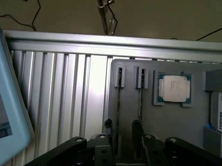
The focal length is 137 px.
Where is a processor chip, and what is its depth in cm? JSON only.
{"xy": [174, 88], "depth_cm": 21.6}
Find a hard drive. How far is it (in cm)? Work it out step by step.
Position in the image: (216, 115)
Opposite edges: (215, 91), (215, 129)
Apparent size = 129 - 91 = 38 px
Physical size ≈ 5.8 cm
Distance from the camera = focal length * physical size / apparent size = 137 * 5.8 / 38 = 20.9 cm
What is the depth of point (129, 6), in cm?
108.2
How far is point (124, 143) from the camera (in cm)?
22.7
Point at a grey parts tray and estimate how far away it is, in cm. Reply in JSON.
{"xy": [131, 103], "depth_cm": 23.1}
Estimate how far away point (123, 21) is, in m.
1.075
